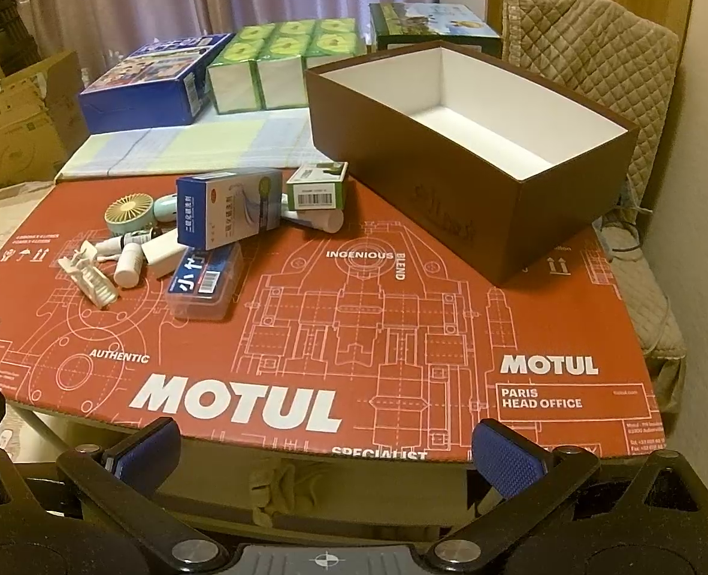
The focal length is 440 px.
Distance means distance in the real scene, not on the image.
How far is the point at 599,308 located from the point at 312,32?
0.675 m

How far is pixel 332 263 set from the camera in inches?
17.26

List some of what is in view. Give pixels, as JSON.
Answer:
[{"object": "open brown white-lined box", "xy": [471, 140]}]

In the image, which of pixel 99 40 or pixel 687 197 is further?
pixel 99 40

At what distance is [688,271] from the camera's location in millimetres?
825

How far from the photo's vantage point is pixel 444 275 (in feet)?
1.377

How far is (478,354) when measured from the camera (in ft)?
1.159

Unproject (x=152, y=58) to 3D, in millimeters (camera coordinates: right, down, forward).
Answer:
(-385, -457, 732)

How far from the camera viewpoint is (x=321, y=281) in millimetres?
420

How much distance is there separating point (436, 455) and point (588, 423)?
124mm

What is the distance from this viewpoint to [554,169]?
33.5 cm

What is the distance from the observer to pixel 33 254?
482 mm

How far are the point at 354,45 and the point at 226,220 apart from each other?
0.448 meters

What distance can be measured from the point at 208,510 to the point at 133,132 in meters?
0.663

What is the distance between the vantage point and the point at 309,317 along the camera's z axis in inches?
15.32

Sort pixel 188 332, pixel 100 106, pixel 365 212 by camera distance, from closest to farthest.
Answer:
pixel 188 332
pixel 365 212
pixel 100 106

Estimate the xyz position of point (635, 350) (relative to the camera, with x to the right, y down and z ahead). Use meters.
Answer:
(0.255, 0.052, 0.343)

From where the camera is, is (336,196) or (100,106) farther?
(100,106)
